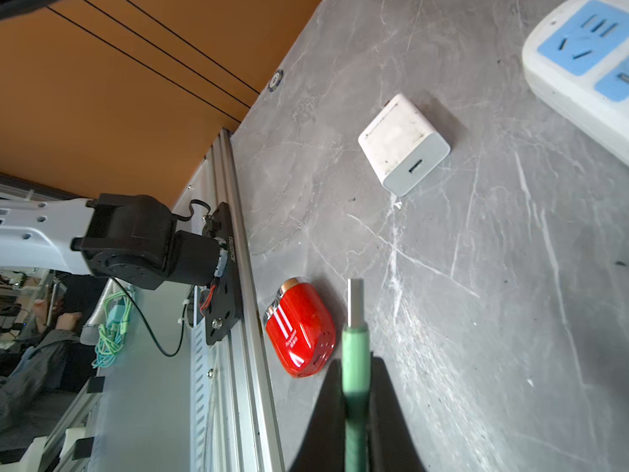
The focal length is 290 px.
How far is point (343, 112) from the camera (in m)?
0.33
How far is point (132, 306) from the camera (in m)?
0.61
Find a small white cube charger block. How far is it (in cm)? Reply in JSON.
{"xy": [405, 147], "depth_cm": 21.0}
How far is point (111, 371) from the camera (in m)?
0.60
